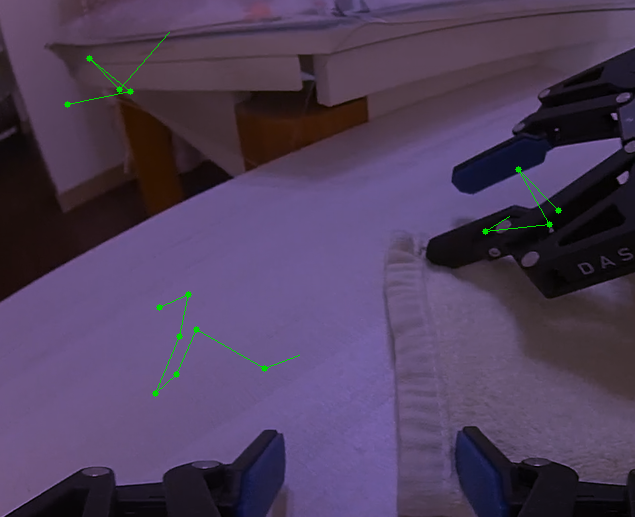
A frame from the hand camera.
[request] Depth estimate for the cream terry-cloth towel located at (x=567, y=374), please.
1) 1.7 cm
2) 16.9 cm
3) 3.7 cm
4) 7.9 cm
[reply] 2
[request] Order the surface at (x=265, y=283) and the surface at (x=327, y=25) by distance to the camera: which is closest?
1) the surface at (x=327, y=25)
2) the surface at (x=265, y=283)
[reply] 2
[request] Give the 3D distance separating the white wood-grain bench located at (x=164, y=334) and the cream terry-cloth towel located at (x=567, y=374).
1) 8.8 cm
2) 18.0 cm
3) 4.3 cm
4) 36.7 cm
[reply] 2
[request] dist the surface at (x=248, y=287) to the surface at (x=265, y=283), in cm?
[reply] 0.9 cm
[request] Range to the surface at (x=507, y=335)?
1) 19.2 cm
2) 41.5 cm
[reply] 1
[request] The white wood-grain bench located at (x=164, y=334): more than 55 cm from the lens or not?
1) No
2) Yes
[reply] 1
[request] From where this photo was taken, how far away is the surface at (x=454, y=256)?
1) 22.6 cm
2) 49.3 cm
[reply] 1
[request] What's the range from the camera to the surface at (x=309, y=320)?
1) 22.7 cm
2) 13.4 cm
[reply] 1
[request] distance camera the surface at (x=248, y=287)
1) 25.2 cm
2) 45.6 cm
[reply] 1
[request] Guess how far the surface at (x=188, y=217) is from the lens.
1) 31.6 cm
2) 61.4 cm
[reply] 1
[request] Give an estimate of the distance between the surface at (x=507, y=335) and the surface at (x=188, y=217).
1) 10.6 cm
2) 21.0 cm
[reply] 2
